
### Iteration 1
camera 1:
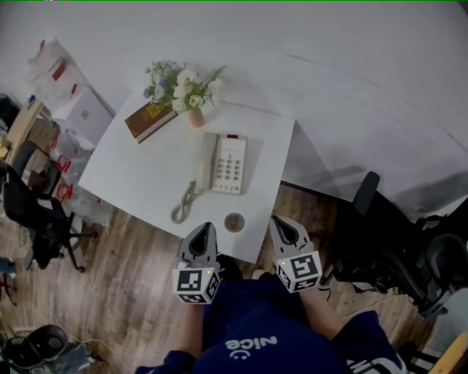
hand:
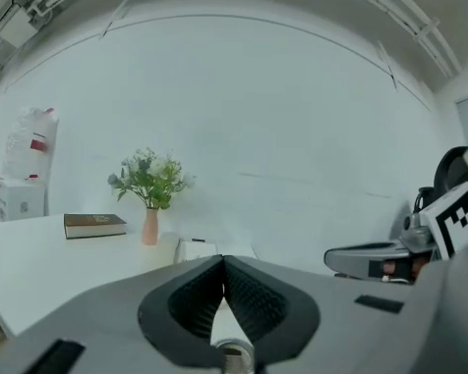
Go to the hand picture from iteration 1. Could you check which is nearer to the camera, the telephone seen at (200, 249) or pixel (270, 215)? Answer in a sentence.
For the telephone seen at (200, 249) versus pixel (270, 215), closer to the camera is the telephone seen at (200, 249).

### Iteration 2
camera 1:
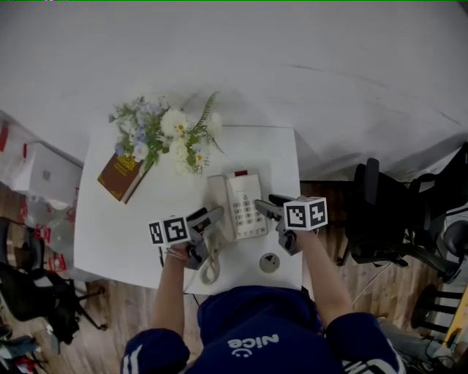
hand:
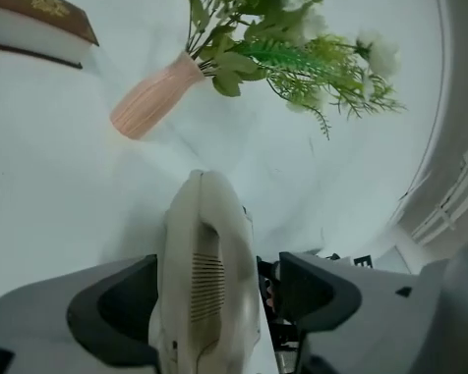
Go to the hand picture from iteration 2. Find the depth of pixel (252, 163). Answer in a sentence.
From where the picture was taken, pixel (252, 163) is about 17 inches away.
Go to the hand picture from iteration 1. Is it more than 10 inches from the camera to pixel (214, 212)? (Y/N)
Y
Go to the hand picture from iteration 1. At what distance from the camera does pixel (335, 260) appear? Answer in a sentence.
As far as I can tell, pixel (335, 260) is 6 inches from the camera.
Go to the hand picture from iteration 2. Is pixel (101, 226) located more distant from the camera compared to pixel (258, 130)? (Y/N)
N
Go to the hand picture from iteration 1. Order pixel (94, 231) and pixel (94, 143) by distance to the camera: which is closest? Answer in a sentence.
Of pixel (94, 231) and pixel (94, 143), the one in front from the camera's view is pixel (94, 231).
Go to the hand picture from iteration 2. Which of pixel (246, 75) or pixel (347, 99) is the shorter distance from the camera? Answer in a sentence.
The nearer to the camera, of pixel (246, 75) and pixel (347, 99), is pixel (347, 99).
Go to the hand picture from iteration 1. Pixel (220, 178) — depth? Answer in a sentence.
Looking through the camera, pixel (220, 178) is about 25 inches away.
